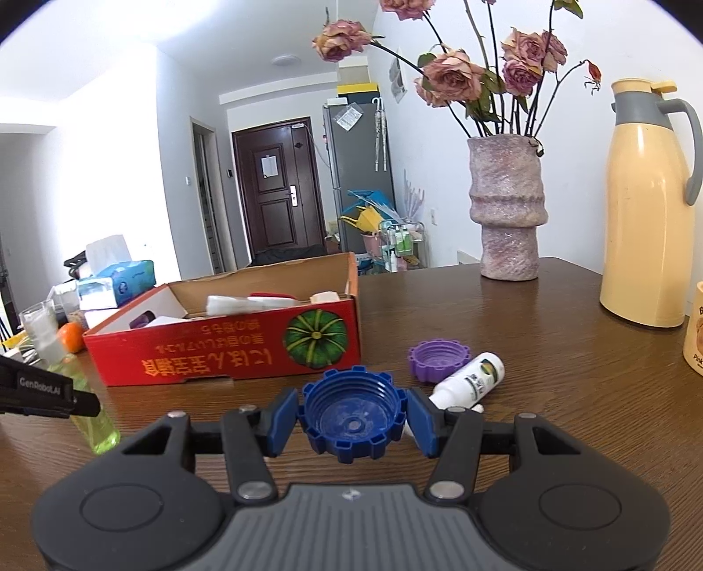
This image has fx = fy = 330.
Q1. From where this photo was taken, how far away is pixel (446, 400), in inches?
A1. 8.2

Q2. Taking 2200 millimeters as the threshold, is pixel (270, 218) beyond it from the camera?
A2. yes

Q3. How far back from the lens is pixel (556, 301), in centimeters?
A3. 39.2

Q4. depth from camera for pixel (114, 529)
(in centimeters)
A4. 3.5

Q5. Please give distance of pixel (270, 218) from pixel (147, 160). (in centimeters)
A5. 242.5

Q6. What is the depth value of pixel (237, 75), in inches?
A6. 120.4

